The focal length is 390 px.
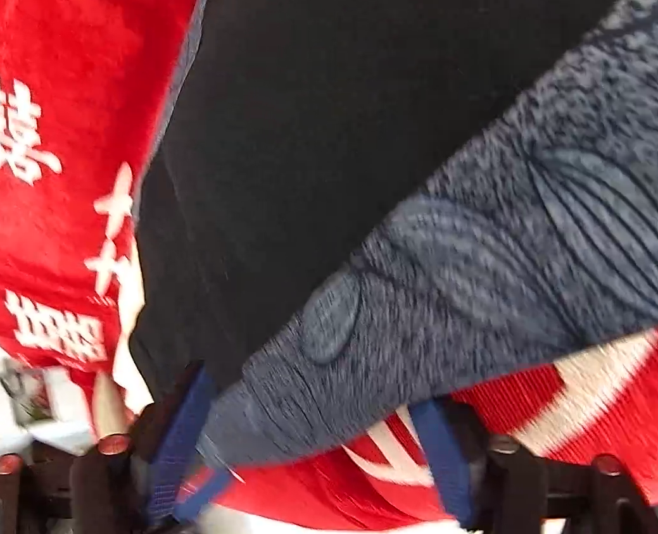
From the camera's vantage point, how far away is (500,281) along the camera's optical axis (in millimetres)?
92

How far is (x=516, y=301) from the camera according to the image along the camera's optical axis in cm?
9.0

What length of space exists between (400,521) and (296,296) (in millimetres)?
185

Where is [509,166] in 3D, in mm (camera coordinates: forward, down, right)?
(86, -24, 44)

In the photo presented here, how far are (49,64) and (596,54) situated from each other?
544 mm

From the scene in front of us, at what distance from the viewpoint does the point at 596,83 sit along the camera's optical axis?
0.06 metres

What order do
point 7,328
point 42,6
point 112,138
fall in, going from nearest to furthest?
point 42,6 < point 112,138 < point 7,328

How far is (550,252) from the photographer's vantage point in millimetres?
81

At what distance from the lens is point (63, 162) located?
1.608ft

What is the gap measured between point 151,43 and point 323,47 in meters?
0.38

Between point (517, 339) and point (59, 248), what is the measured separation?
0.84 meters

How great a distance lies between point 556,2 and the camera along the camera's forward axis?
6.6 cm

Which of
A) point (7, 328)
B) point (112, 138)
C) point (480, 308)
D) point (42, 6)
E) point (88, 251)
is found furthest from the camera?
point (7, 328)

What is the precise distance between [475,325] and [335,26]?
0.11 metres

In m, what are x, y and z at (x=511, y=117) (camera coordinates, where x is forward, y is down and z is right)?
(0.085, -0.037, 0.046)

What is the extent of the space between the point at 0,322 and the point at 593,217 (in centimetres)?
142.6

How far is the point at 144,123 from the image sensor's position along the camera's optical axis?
1.584ft

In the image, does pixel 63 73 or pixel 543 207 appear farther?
pixel 63 73

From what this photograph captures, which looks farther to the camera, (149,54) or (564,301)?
(149,54)

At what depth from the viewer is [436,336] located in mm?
110

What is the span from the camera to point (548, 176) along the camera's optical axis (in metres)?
0.08

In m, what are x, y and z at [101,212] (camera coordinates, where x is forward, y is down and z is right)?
(0.610, -0.097, -0.406)

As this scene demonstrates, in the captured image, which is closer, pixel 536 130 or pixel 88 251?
pixel 536 130
